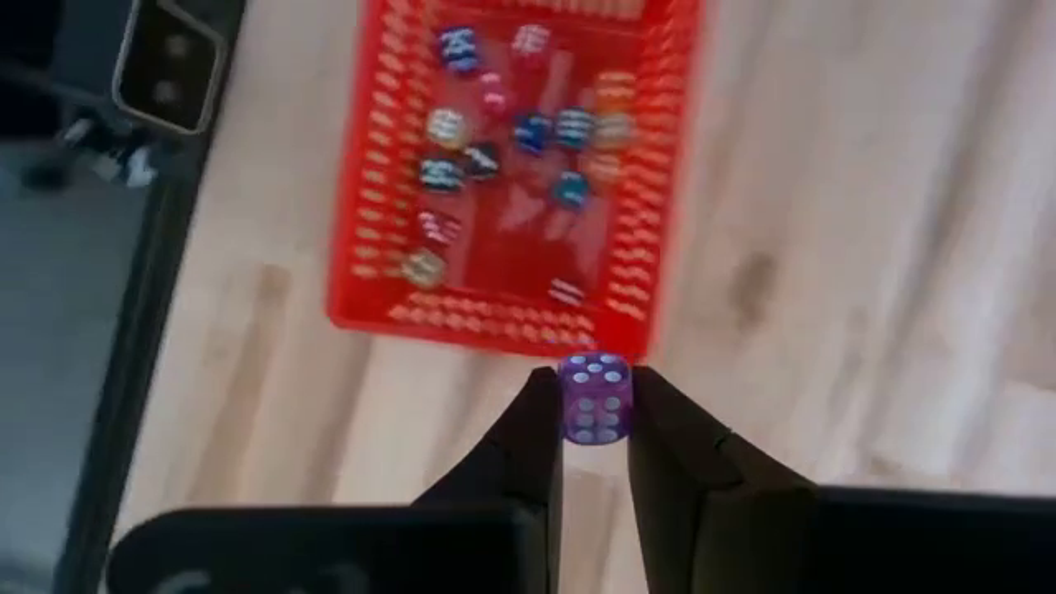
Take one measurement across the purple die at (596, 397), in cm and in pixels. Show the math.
Actual size ≈ 1.7 cm
Edge pixels: (593, 353), (600, 445)
Size in pixels = √((600 - 593)² + (445 - 353)²) = 92 px
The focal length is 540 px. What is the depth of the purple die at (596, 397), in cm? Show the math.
Distance from the camera = focal length · actual size / size in pixels = 540 · 1.7 / 92 = 10.0 cm
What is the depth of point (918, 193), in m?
0.234
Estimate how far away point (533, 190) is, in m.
0.233
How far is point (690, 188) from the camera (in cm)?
23.6
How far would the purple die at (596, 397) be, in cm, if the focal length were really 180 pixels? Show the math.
Distance from the camera = focal length · actual size / size in pixels = 180 · 1.7 / 92 = 3.3 cm
